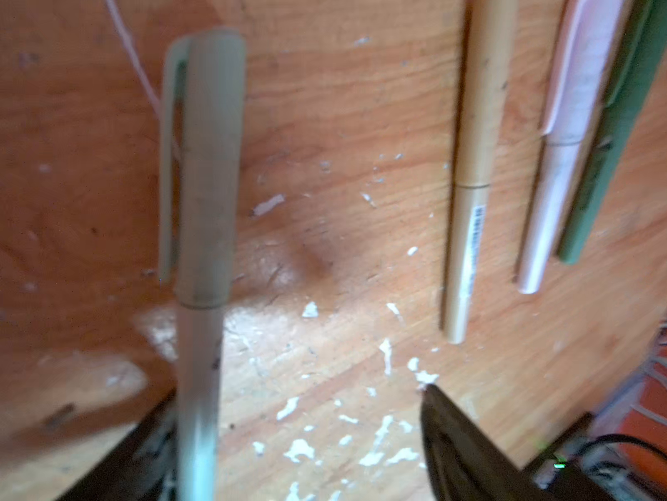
**Question:** Does the pink pen near (x=574, y=46) appear on the right-hand side relative to the gripper? Return a boolean.
**Answer:** true

**Question:** For the fingers to point straight at the tan pen near (x=482, y=49), how much horizontal and vertical travel is needed? Give it in inches. Digits only. Use signs: + is right and up.
**Answer:** +2.4, +3.9

**Question:** Up or down relative to the camera picture to get the arm pointing at the pink pen near (x=574, y=46)?
**Answer:** up

